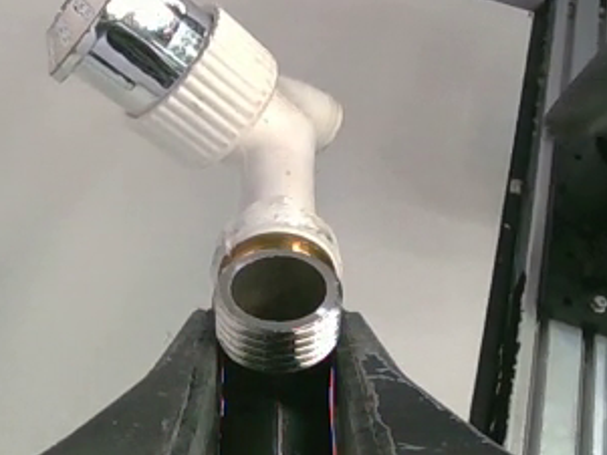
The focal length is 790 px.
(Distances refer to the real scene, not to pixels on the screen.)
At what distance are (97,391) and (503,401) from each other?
0.760 feet

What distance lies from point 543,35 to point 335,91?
236 millimetres

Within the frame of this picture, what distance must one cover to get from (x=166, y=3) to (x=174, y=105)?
0.077 ft

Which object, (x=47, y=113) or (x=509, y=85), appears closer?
(x=47, y=113)

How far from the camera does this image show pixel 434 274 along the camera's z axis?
51.1 cm

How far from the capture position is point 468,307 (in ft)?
1.63

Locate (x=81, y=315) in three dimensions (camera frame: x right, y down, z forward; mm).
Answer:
(-127, 50, 446)

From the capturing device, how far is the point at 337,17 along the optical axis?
0.68 m

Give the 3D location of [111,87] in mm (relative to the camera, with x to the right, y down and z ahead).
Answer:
(-45, -33, 185)

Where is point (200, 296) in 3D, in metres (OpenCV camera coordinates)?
(-0.061, 0.042, 0.468)

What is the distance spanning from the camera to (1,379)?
1.353 ft

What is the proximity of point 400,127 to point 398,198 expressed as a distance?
0.242 feet

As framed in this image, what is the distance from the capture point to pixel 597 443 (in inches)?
17.67

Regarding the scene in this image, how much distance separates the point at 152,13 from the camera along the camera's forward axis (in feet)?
0.59

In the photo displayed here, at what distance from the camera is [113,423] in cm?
9.2

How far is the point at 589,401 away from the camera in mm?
467

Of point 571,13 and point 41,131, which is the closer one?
point 41,131

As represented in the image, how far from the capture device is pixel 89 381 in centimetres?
42.0

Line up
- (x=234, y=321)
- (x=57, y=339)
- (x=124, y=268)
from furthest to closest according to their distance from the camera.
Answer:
(x=124, y=268), (x=57, y=339), (x=234, y=321)

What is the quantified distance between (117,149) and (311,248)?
40.8cm

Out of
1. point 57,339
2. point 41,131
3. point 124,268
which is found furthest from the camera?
point 41,131

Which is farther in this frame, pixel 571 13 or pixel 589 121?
pixel 571 13

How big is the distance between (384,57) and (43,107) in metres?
0.28
